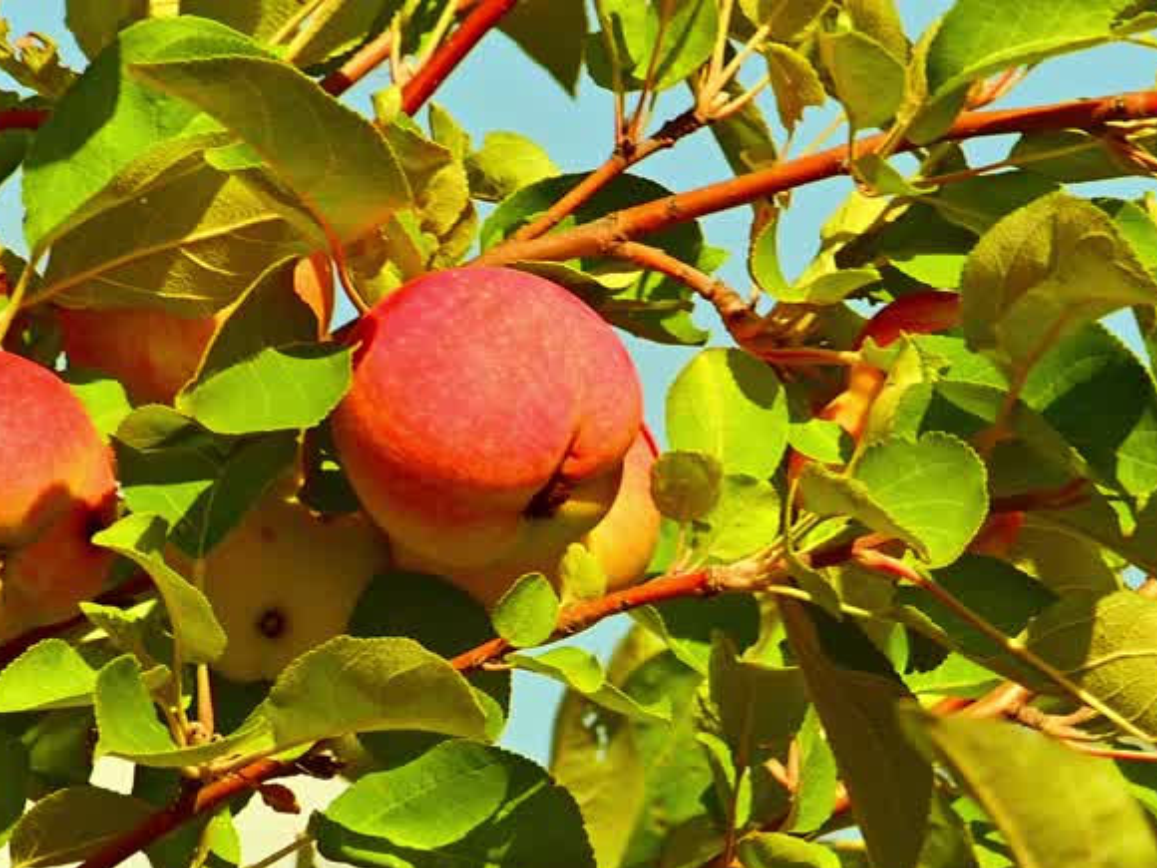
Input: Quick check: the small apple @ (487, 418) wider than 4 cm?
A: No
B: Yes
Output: B: Yes
